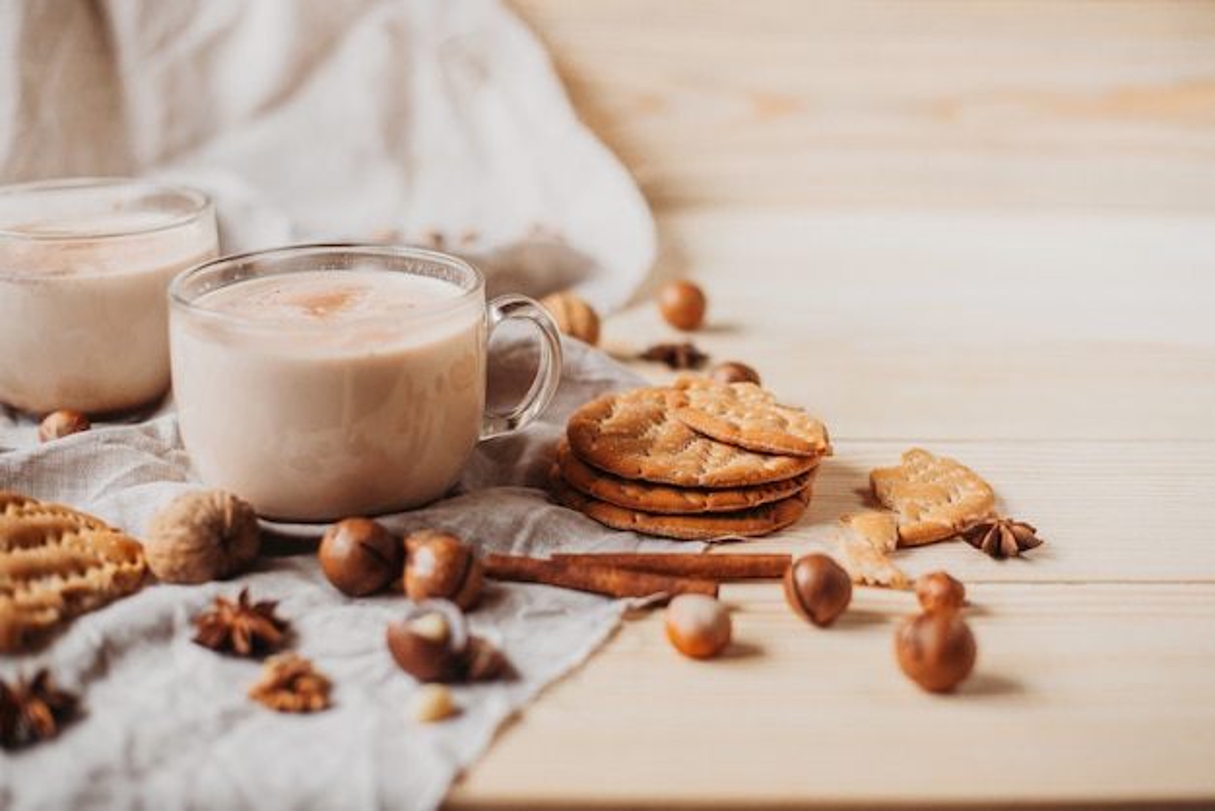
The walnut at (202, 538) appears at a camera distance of 21.7 inches.
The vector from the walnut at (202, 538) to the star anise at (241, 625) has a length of 1.5 inches.
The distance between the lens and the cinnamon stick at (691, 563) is 22.5 inches.
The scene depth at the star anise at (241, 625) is 20.6 inches.
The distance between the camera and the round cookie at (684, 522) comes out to 23.3 inches.
